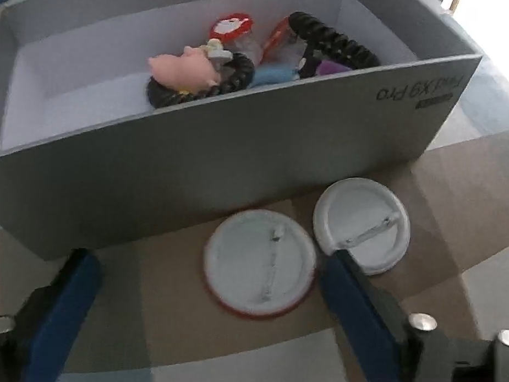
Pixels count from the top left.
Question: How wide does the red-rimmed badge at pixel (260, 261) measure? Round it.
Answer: 4 cm.

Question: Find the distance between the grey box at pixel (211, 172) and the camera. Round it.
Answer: 10 cm.

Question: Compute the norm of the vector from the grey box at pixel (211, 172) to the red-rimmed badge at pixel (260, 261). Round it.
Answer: 4 cm.

